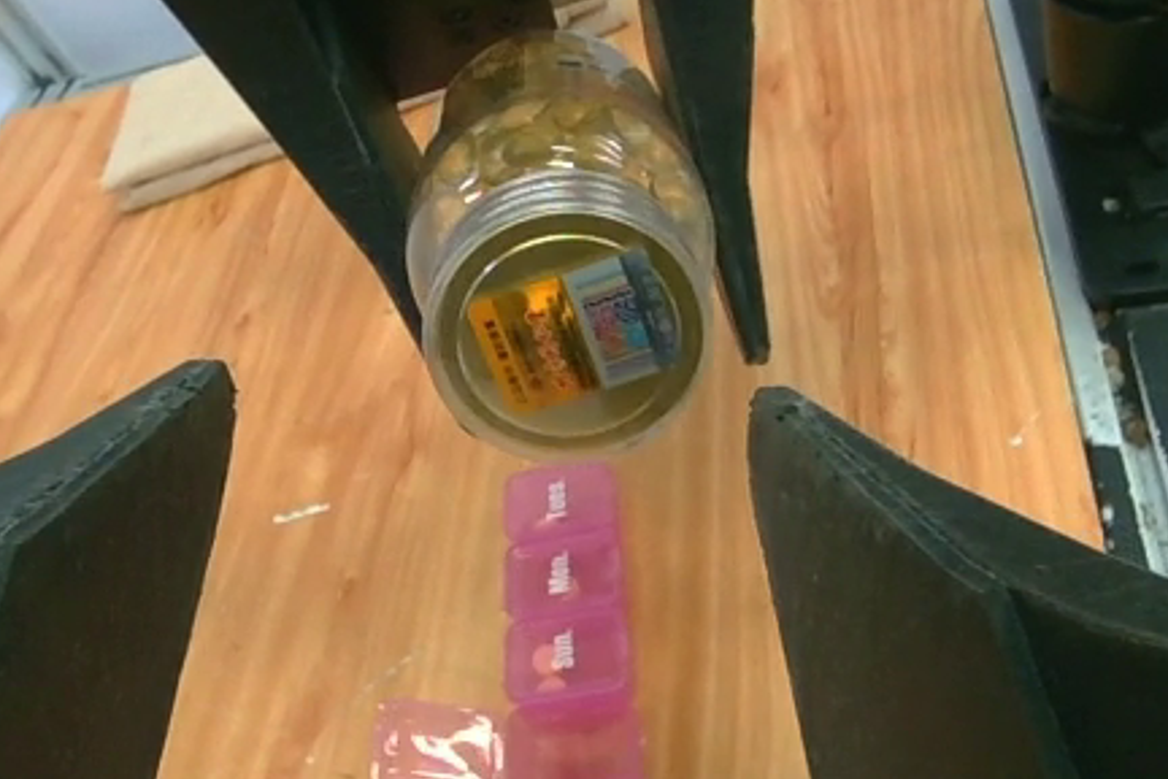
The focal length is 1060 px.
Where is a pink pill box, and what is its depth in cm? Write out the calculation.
Position in the image: (550, 499)
Endpoints: (505, 507), (618, 496)
Size in the image = √((618 - 505)² + (507 - 496)²) = 114 px
True size ≈ 4.1 cm
Distance = focal length · true size / size in the image = 1060 · 4.1 / 114 = 38.1 cm
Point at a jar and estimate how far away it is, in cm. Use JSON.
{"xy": [563, 239], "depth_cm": 13.9}
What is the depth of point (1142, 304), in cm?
35.7
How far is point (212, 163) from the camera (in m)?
0.638
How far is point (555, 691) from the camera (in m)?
0.325
